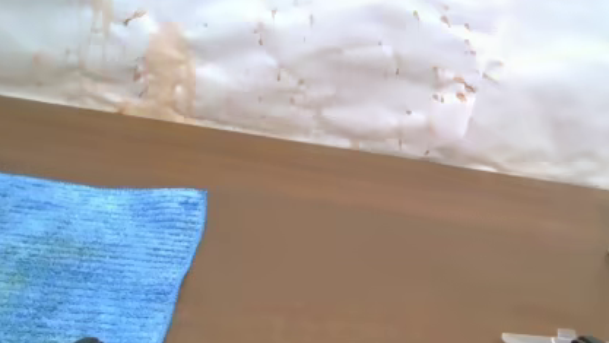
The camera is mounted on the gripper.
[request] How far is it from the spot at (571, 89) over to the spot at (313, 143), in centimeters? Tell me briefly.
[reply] The straight-line distance between the spot at (571, 89) and the spot at (313, 143) is 35.0 centimeters.
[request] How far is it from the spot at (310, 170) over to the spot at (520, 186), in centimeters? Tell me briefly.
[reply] The straight-line distance between the spot at (310, 170) and the spot at (520, 186) is 29.4 centimeters.
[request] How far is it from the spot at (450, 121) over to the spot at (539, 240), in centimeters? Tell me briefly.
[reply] The straight-line distance between the spot at (450, 121) and the spot at (539, 240) is 19.6 centimeters.
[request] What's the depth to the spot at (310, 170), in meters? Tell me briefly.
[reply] Looking through the camera, the spot at (310, 170) is about 0.555 meters away.
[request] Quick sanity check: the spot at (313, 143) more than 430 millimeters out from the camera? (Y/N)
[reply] Y
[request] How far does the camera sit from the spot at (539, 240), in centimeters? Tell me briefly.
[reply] The depth of the spot at (539, 240) is 50.5 centimeters.
